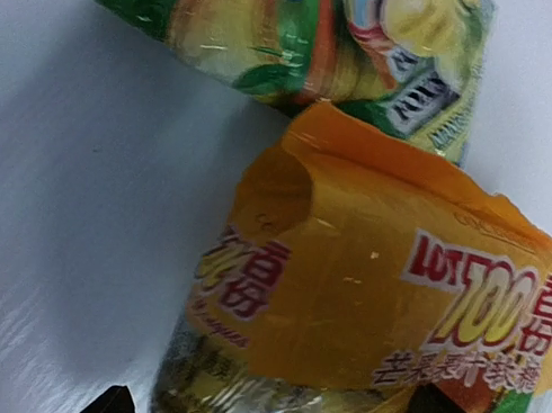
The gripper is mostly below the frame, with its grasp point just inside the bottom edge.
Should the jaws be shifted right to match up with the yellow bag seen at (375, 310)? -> Yes
